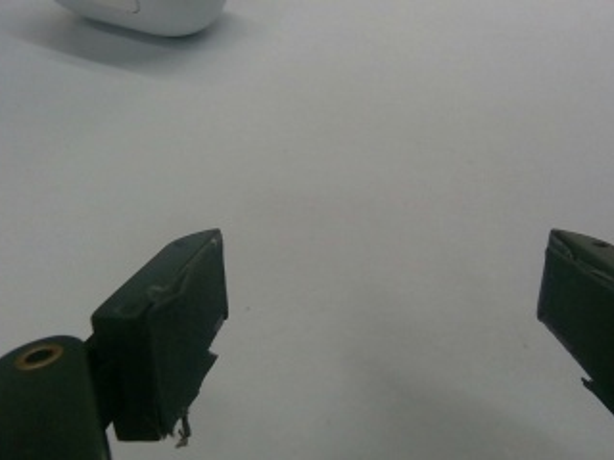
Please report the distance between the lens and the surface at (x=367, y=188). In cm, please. 19.8cm
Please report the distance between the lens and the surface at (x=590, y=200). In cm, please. 18.9cm
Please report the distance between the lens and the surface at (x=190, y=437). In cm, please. 13.5cm
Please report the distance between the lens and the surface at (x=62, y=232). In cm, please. 18.8cm
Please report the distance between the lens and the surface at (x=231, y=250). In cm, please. 17.9cm
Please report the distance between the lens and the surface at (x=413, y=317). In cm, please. 15.6cm
